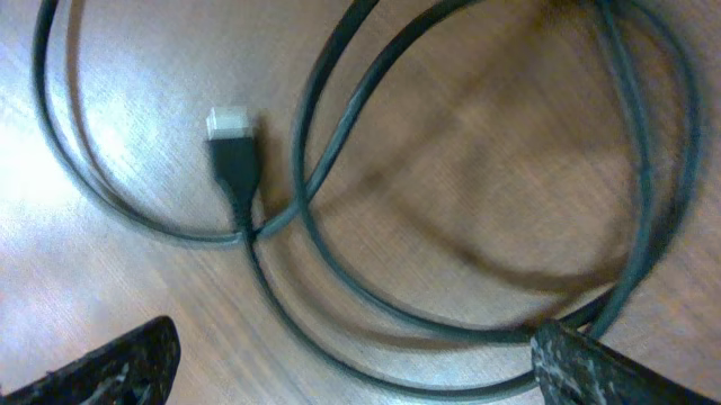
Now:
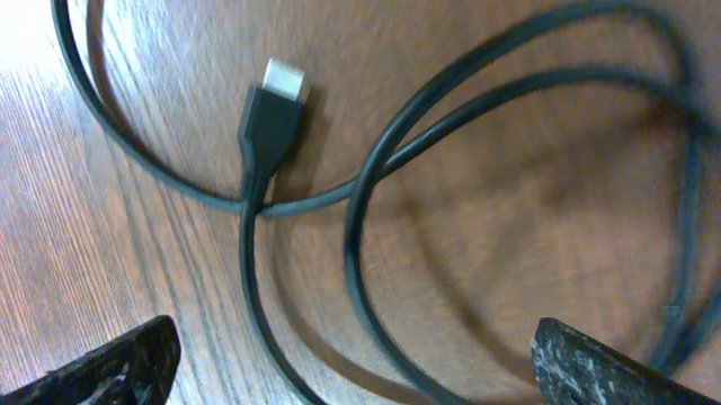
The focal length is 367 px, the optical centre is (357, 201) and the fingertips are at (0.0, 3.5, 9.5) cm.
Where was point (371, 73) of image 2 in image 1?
[295, 83]
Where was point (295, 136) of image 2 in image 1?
[257, 161]
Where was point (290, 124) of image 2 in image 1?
[248, 153]
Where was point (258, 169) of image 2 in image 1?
[240, 200]
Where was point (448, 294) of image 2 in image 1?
[439, 241]
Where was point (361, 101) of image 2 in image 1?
[295, 110]
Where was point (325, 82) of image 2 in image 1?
[265, 107]
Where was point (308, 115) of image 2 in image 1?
[260, 140]
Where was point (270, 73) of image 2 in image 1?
[212, 125]
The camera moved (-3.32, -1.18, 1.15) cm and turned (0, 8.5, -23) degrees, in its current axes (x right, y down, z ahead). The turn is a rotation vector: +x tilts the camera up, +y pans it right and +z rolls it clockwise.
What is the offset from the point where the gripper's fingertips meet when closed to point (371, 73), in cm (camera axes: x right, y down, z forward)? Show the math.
Match in image 1: (295, 83)
Lens distortion: small
Without the rotation = (295, 83) rotated by (0, -8.5, 23) degrees = (292, 54)
Shift in x = 292 - 371 = -79 px
Pixels from centre = 292 - 357 = -65 px
Depth = (focal length × move right - pixels from centre × move ahead) / shift = (367 × (-3.32) - (-65) × 1.15) / (-79) = (-1218.44 - (-74.75)) / (-79) = -1143.69 / (-79) = 14.5 cm
Right of the camera = (x - centre x) × depth / focal length = (371 - 357) × 14.5 / 367 = 0.6 cm
Down from the camera = (y - centre y) × depth / focal length = (73 - 201) × 14.5 / 367 = -5.1 cm
From the fingertips = (right, down, depth) - fingertips = (0.6, -5.1, 14.5) - (0.0, 3.5, 9.5) = (0.6, -8.6, 5.0) cm
Would closing now pinch that exact spot? no
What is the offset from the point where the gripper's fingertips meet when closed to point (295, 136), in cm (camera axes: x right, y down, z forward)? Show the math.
Match in image 1: (257, 161)
Lens distortion: small
Without the rotation = (257, 161) rotated by (0, -8.5, 23) degrees = (222, 110)
Shift in x = 222 - 295 = -73 px
Pixels from centre = 222 - 357 = -135 px
Depth = (focal length × move right - pixels from centre × move ahead) / shift = (367 × (-3.32) - (-135) × 1.15) / (-73) = (-1218.44 - (-155.25)) / (-73) = -1063.19 / (-73) = 14.6 cm
Right of the camera = (x - centre x) × depth / focal length = (295 - 357) × 14.6 / 367 = -2.5 cm
Down from the camera = (y - centre y) × depth / focal length = (136 - 201) × 14.6 / 367 = -2.6 cm
From the fingertips = (right, down, depth) - fingertips = (-2.5, -2.6, 14.6) - (0.0, 3.5, 9.5) = (-2.5, -6.1, 5.1) cm
Would closing now pinch that exact spot? no
